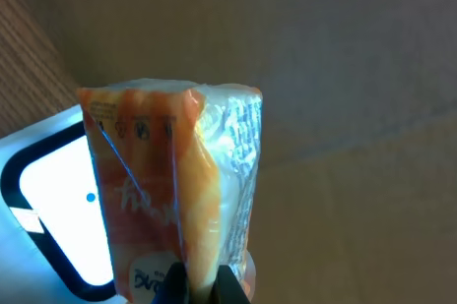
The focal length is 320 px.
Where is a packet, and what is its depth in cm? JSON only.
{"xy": [165, 176], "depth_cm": 8.0}
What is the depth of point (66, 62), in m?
0.240
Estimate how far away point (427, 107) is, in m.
0.169
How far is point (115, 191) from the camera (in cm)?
9.0
